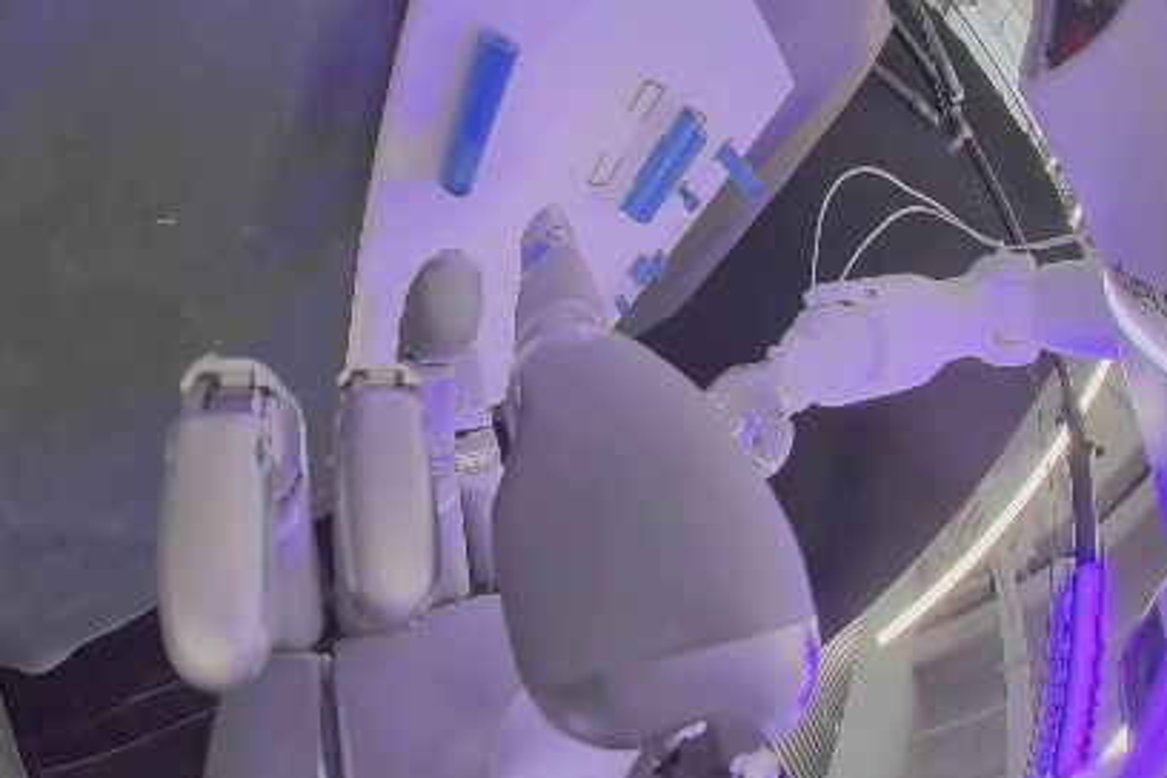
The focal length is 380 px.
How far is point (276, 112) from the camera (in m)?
0.09
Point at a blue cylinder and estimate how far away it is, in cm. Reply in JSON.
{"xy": [490, 64], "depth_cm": 10.8}
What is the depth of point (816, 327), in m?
0.36
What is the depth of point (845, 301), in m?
0.35
